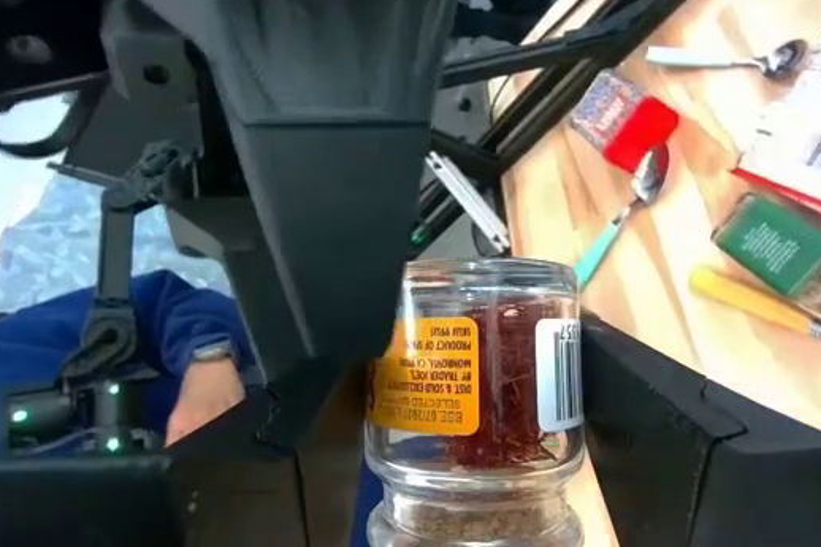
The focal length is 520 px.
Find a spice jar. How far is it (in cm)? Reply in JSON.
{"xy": [473, 401], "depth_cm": 8.1}
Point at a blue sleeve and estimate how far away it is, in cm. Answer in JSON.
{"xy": [187, 316], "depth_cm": 64.3}
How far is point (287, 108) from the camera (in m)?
0.073
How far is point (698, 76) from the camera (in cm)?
45.2
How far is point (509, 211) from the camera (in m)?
0.656
